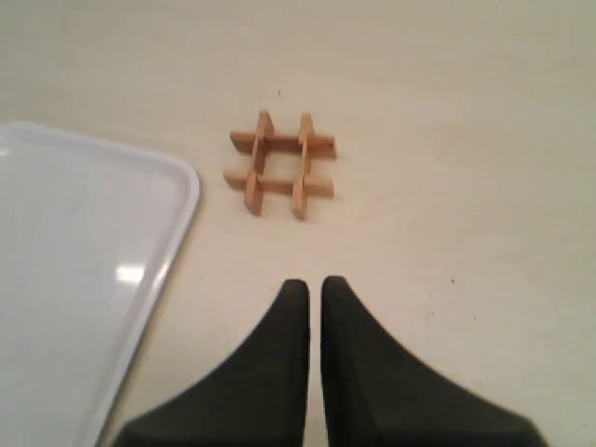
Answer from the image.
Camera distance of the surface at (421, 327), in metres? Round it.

Approx. 0.28 metres.

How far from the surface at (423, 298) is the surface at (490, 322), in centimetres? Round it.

Approx. 4 centimetres.

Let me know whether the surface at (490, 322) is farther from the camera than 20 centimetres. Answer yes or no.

Yes.

